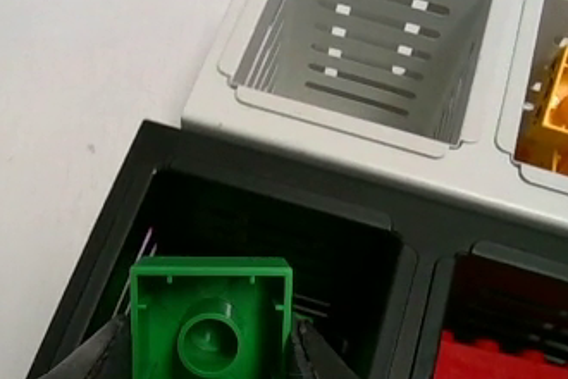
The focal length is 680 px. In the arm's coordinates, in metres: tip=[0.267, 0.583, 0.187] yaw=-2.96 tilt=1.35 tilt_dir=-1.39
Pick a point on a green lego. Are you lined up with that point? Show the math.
Green lego: pixel (209, 317)
Going straight down, the gripper lands at: (212, 334)
Offset right in the image ≈ -0.001 m
Offset up in the image ≈ -0.003 m
Image right, in the arm's axes = (cos(yaw), sin(yaw)) = (cos(-2.96), sin(-2.96)) = (-0.984, -0.181)
Image up, in the arm's axes = (-sin(yaw), cos(yaw)) = (0.181, -0.984)
Move = offset right × image right + offset up × image up = -0.001 × (-0.984, -0.181) + (-0.003) × (0.181, -0.984) = (0.000, 0.003) m
Target = tip + move = (0.267, 0.583) + (0.000, 0.003) = (0.267, 0.586) m
Length of the move = √(0.000² + 0.003²) = 0.003 m
Lined up (within 0.02 m)? 0.003 < 0.02, so yes
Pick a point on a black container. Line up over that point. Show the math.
Black container: pixel (396, 266)
Going straight down, the gripper lands at: (212, 334)
Offset right in the image ≈ 0.051 m
Offset up in the image ≈ 0.031 m
Image right, in the arm's axes = (cos(yaw), sin(yaw)) = (cos(-2.96), sin(-2.96)) = (-0.984, -0.181)
Image up, in the arm's axes = (-sin(yaw), cos(yaw)) = (0.181, -0.984)
Move = offset right × image right + offset up × image up = 0.051 × (-0.984, -0.181) + 0.031 × (0.181, -0.984) = (-0.045, -0.040) m
Target = tip + move = (0.267, 0.583) + (-0.045, -0.040) = (0.222, 0.543) m
Length of the move = √((-0.045)² + (-0.040)²) = 0.060 m
Lined up before moving (within 0.02 m)? 0.060 ≥ 0.02, so no
